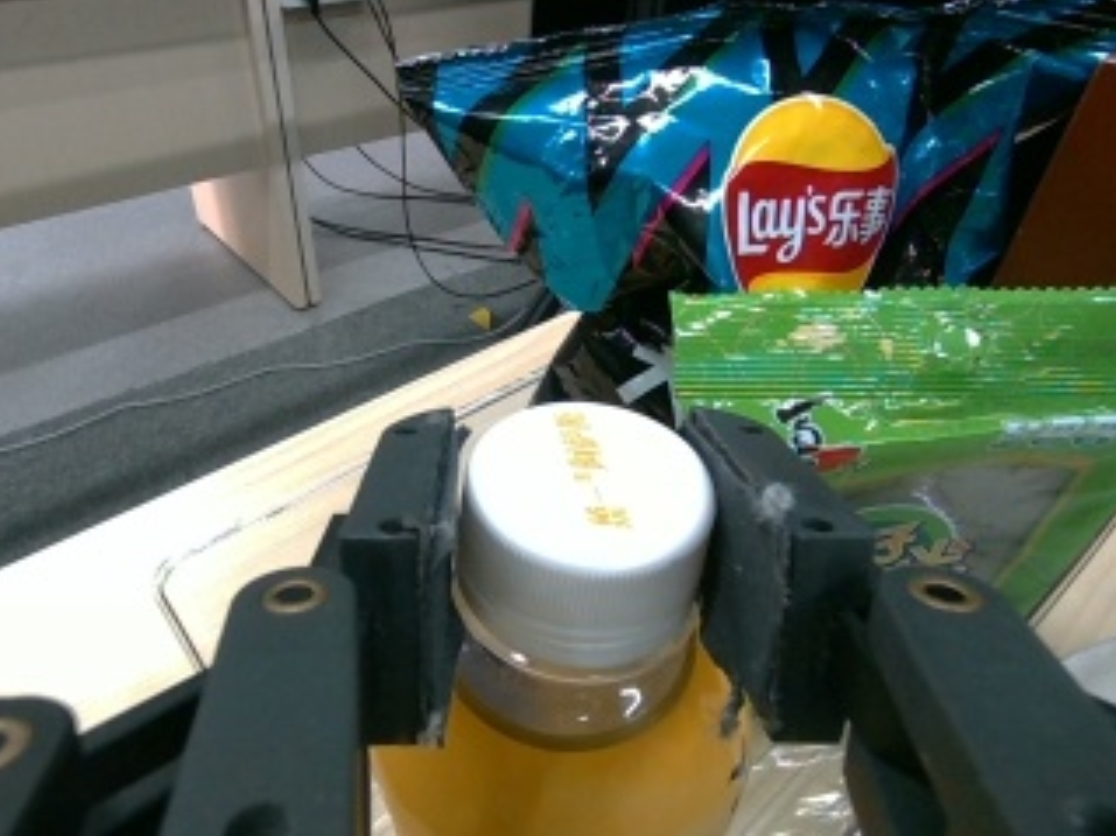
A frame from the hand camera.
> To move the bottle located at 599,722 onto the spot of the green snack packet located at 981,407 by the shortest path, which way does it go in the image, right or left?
right
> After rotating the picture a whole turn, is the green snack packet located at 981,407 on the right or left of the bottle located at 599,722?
right
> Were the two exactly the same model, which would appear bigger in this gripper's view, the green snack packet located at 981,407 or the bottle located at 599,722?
the bottle
